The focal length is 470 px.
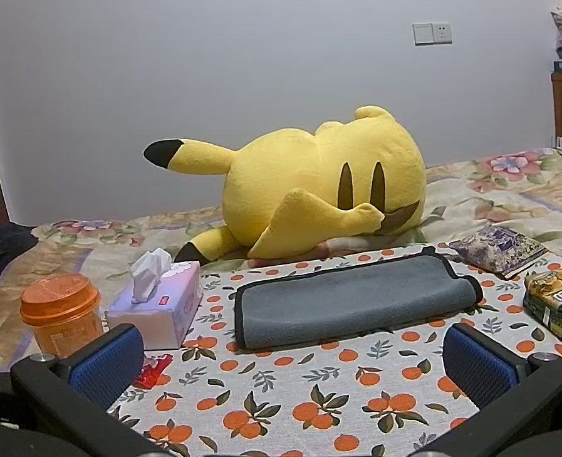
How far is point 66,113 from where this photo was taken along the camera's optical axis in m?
1.799

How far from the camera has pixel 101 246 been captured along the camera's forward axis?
38.82 inches

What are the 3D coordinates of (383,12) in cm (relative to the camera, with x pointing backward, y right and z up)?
(-173.0, 41.5, 88.0)

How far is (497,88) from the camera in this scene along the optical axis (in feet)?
6.006

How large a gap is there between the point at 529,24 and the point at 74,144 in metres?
2.080

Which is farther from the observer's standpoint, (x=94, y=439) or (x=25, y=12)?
(x=25, y=12)

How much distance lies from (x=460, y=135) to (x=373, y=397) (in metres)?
1.727

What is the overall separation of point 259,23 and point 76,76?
0.797 meters

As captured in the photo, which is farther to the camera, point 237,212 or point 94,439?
point 237,212

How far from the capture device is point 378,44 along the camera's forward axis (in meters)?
1.771

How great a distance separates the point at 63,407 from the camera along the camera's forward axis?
0.074 metres

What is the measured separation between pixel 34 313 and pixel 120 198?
5.325 feet

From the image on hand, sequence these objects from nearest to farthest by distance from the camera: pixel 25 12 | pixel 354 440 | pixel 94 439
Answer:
pixel 94 439, pixel 354 440, pixel 25 12

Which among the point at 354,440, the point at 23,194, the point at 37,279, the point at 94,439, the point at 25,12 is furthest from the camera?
the point at 23,194

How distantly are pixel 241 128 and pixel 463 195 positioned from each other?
106.7cm

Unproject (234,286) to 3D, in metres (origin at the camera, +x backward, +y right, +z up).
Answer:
(-0.708, -0.072, -0.088)

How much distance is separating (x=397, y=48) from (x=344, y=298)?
149.7cm

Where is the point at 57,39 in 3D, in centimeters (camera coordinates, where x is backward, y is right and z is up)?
(-170.0, -95.3, 79.5)

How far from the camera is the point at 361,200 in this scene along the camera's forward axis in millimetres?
819

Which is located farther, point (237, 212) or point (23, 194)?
point (23, 194)

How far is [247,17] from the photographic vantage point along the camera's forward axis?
172.1cm

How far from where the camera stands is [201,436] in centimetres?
38.6

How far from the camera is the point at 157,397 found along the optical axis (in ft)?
1.484
